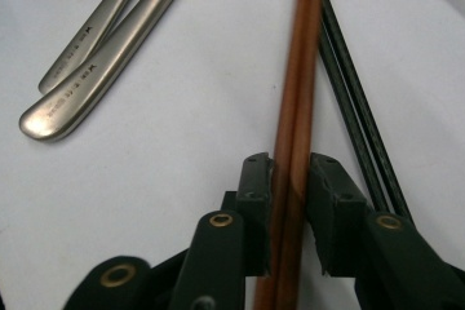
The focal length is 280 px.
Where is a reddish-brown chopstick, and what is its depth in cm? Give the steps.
Position in the image: (292, 149)
Endpoints: (274, 153), (307, 157)
Size in the image = sqrt((307 - 274)^2 + (157 - 153)^2) = 33 px
Real size: about 1.1 cm
Depth = focal length * real size / size in the image = 280 * 1.1 / 33 = 9.3 cm
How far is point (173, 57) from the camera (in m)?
0.133
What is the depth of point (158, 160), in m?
0.116
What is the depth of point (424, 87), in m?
0.125
